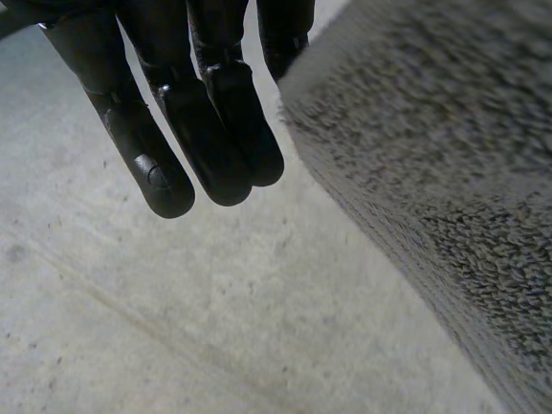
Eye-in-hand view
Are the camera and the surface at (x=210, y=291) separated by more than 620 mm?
yes
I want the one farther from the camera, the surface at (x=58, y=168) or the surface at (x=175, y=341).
the surface at (x=58, y=168)
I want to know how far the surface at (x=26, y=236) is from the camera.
829 mm
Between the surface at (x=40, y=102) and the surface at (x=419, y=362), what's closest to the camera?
the surface at (x=419, y=362)
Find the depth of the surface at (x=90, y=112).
1078 mm
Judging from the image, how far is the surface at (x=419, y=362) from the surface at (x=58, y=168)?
955 mm
